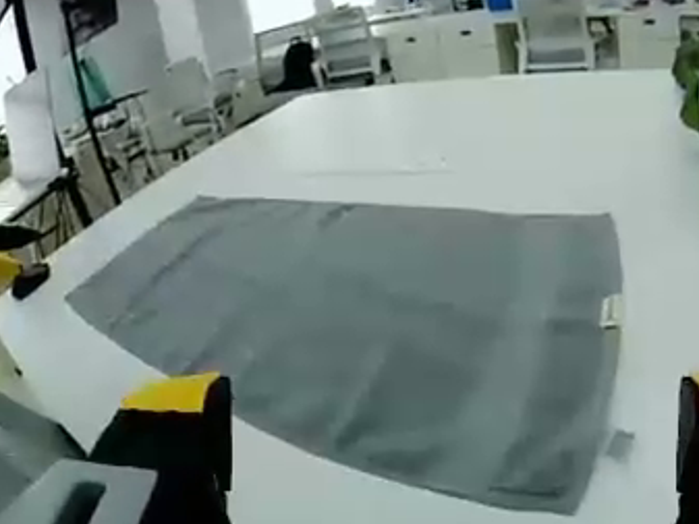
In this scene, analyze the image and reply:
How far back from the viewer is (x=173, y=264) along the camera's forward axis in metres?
0.60

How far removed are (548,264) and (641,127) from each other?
0.41 m

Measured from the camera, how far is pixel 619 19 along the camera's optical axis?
192.9cm

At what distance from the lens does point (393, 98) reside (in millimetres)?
1091

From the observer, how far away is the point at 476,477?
252mm

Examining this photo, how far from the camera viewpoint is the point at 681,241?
351 mm

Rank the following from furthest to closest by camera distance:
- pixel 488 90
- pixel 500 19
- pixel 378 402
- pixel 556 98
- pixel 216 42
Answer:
1. pixel 216 42
2. pixel 500 19
3. pixel 488 90
4. pixel 556 98
5. pixel 378 402

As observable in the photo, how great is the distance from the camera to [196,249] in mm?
623

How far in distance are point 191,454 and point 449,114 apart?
2.895 feet

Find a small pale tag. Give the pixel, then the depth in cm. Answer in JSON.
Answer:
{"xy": [606, 311], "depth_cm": 32.2}

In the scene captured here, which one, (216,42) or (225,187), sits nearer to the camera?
(225,187)

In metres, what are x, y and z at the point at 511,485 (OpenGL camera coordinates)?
(0.092, -0.146, -0.238)

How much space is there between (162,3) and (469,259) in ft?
16.46

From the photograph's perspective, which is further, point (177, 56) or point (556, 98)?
point (177, 56)

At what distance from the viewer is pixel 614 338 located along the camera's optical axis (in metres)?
0.30

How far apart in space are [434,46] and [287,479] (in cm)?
294.0

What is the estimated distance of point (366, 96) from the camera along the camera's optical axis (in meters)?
1.18

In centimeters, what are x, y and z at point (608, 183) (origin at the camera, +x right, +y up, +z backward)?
(32.6, 9.3, -47.8)
